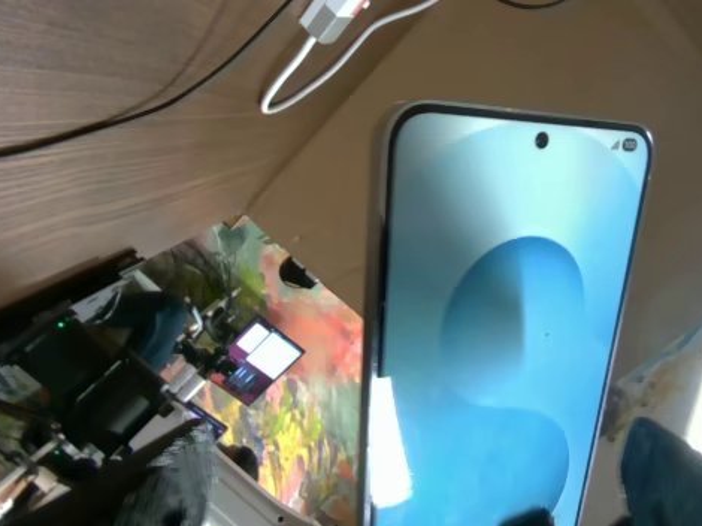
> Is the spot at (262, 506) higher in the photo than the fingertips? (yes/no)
no
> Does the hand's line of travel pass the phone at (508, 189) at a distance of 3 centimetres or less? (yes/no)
no
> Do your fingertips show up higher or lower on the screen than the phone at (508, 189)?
lower
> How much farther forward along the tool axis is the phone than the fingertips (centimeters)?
2.7
